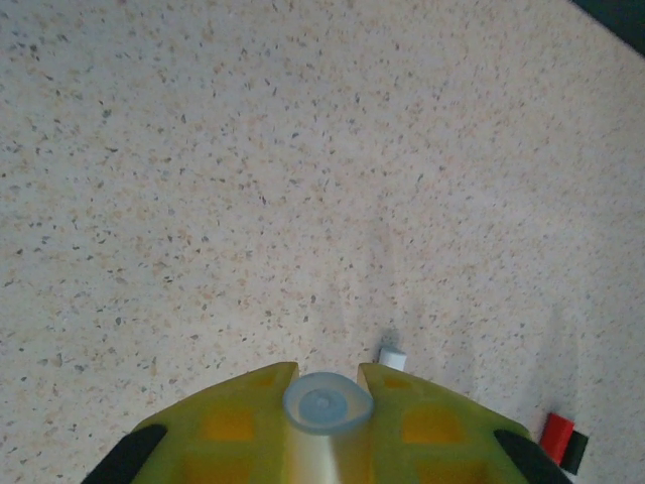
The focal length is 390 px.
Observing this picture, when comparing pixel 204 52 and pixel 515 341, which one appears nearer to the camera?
pixel 204 52

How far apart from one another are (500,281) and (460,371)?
7.0cm

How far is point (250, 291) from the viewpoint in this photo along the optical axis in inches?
8.21

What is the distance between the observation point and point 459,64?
0.857 ft

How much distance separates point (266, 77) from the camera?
0.209m

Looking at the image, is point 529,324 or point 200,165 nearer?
point 200,165

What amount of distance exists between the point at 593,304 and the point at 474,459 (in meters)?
0.336

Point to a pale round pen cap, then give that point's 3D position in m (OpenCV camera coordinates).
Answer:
(328, 404), at (0.001, 0.031, 0.075)

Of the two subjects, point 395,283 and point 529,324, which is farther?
point 529,324

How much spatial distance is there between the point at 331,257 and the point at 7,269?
0.152 metres

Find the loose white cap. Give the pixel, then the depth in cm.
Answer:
[393,355], 22.9 cm

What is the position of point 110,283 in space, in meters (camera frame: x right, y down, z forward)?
(-0.099, 0.020, 0.182)

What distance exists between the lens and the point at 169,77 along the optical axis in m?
0.190

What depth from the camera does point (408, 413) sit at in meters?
0.069

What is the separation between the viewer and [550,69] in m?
0.296

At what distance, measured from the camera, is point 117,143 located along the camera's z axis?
0.182 m

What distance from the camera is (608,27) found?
320 mm

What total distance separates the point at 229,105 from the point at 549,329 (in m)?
0.282

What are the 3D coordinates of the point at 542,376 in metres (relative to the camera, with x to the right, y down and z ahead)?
(0.170, 0.104, 0.300)
